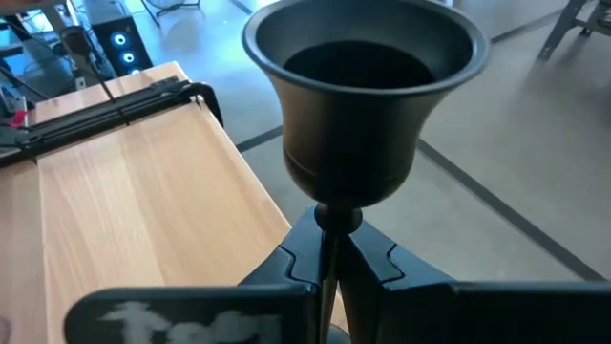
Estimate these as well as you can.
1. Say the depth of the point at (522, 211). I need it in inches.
56.7 in
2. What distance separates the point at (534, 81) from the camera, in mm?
2084 mm
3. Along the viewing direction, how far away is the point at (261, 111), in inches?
79.8 in
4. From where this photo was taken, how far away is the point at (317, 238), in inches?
3.1 in
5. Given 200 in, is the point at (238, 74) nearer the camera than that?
Yes
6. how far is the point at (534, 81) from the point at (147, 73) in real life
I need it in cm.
238.5 cm
